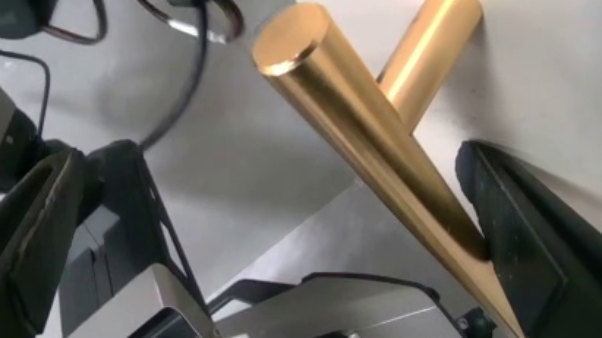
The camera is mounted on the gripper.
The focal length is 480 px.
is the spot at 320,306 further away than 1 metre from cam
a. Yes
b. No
b. No
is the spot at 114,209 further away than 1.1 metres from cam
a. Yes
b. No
b. No
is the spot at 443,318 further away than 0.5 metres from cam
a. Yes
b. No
a. Yes
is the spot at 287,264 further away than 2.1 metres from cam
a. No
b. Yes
a. No
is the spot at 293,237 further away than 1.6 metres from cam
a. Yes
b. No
b. No
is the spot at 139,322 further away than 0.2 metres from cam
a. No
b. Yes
b. Yes
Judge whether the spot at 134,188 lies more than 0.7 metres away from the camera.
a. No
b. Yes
a. No
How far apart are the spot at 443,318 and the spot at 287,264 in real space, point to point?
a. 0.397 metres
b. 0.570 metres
a. 0.397 metres
